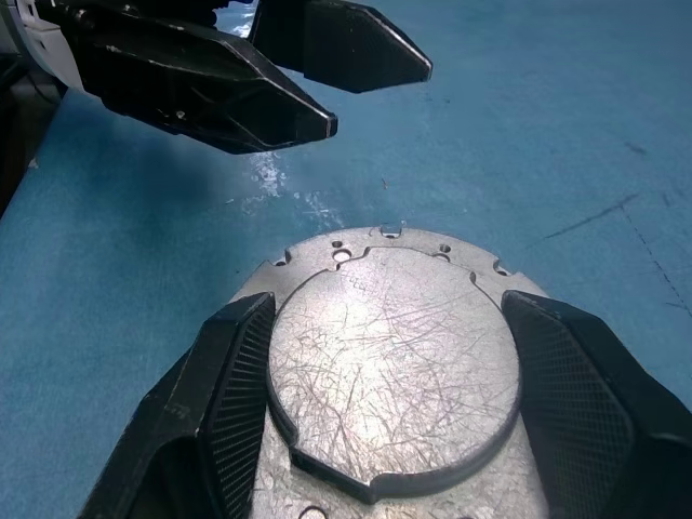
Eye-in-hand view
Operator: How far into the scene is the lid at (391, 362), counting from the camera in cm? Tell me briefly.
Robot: Somewhere near 9.0 cm.
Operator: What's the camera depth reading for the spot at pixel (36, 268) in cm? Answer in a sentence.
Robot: That's 15.9 cm.
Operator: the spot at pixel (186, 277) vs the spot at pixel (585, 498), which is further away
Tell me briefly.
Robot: Farther: the spot at pixel (186, 277)
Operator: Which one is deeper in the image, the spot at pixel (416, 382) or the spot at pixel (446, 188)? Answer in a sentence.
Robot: The spot at pixel (446, 188) is deeper.
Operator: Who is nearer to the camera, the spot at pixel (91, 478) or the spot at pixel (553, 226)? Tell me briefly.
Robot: Should be the spot at pixel (91, 478).
